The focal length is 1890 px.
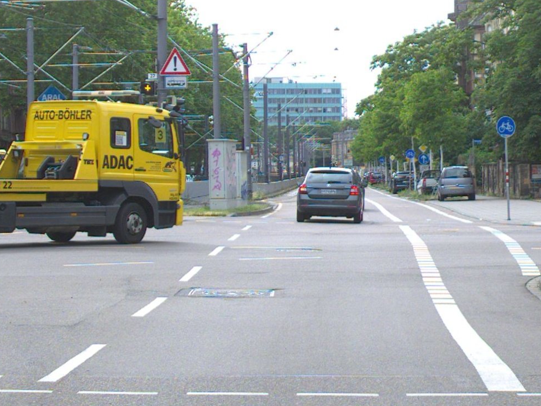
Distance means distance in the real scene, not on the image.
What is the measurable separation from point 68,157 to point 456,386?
22.5 metres

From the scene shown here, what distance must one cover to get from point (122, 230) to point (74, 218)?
3.77 feet

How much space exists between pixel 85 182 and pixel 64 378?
20.8 meters

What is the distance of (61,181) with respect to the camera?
3348 centimetres

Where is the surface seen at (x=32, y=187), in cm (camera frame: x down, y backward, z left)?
(-27, -3300, 412)

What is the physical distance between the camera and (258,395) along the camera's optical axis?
12.3 metres

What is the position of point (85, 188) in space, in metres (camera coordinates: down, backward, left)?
(-0.26, -33.75, 3.27)

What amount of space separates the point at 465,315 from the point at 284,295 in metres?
3.04

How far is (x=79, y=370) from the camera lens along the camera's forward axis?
13.8 meters

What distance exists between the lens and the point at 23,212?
32.9 m

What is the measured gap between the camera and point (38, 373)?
13634 millimetres

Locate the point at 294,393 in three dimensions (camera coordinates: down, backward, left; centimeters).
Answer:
(123, -1240, -16)

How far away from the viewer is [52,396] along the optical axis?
12064 millimetres

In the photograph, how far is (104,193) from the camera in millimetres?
35217

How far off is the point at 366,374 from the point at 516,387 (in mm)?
1258

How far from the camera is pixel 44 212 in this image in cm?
3337

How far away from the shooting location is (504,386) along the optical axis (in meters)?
12.8
